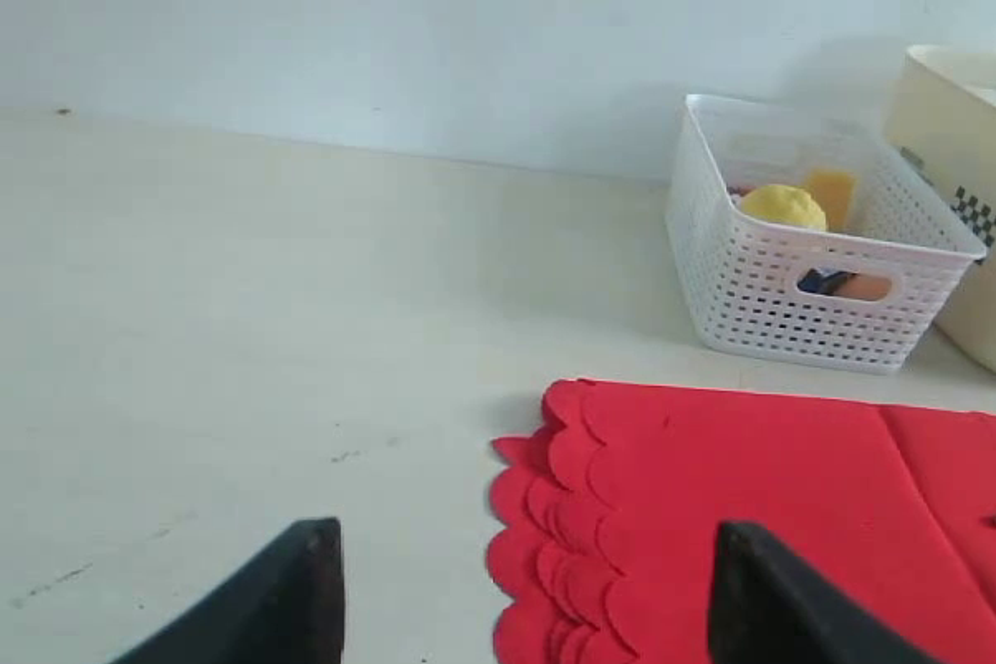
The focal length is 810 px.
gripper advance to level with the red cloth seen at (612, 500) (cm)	22
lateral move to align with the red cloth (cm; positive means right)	4
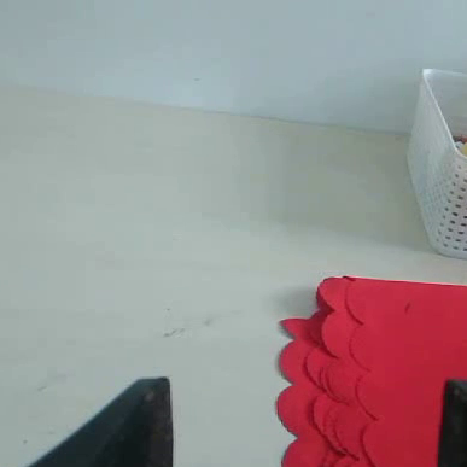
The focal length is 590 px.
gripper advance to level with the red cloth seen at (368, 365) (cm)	22
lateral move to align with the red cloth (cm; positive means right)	4
